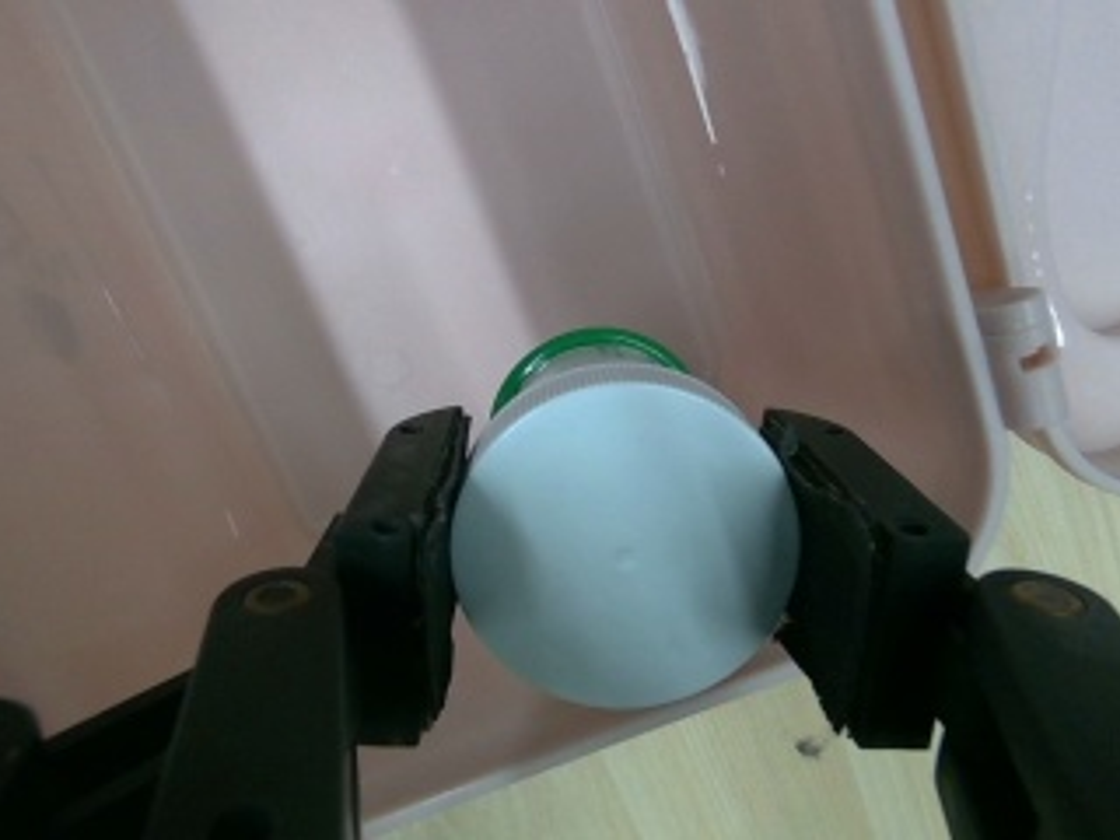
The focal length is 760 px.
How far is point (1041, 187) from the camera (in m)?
0.125
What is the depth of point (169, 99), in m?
0.207
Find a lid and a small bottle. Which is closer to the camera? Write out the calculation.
Lid: pixel (1111, 106), depth ≈ 13.6 cm
Small bottle: pixel (624, 516), depth ≈ 7.9 cm
Depths: 7.9 < 13.6
Closer: small bottle
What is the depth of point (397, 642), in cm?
7.3
